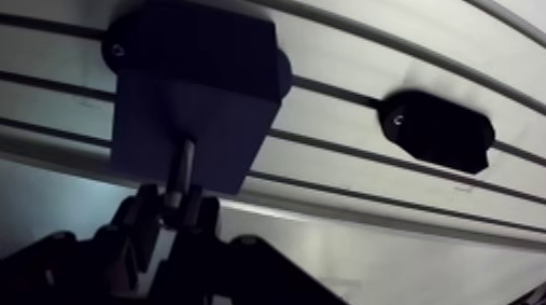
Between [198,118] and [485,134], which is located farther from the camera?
[485,134]

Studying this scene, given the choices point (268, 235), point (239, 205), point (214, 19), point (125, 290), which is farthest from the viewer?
point (268, 235)

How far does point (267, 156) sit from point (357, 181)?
8.3 centimetres

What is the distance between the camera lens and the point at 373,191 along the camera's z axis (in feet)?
1.173

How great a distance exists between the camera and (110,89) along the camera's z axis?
264 millimetres

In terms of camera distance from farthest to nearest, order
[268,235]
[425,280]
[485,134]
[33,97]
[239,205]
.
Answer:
[425,280] > [268,235] > [239,205] > [485,134] > [33,97]

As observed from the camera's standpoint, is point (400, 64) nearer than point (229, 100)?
No

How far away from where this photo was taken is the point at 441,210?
0.391m

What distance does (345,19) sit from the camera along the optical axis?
237 mm

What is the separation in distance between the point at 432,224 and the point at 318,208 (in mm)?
134

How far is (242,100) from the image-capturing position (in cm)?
18.5

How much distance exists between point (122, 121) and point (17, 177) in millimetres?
197

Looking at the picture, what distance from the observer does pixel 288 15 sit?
228 millimetres

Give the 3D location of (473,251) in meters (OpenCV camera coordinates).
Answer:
(0.238, 0.115, 0.437)

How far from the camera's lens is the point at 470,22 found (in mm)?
228

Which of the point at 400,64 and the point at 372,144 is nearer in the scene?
the point at 400,64

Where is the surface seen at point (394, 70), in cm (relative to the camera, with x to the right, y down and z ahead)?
(8.0, -5.3, 25.8)

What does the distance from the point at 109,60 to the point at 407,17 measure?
0.180 meters

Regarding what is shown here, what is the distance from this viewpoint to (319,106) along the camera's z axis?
0.927 feet

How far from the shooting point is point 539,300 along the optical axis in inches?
22.58

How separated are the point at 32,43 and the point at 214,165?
0.148 meters

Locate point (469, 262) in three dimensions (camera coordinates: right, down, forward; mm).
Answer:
(244, 134, 458)

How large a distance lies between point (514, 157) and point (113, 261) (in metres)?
0.344
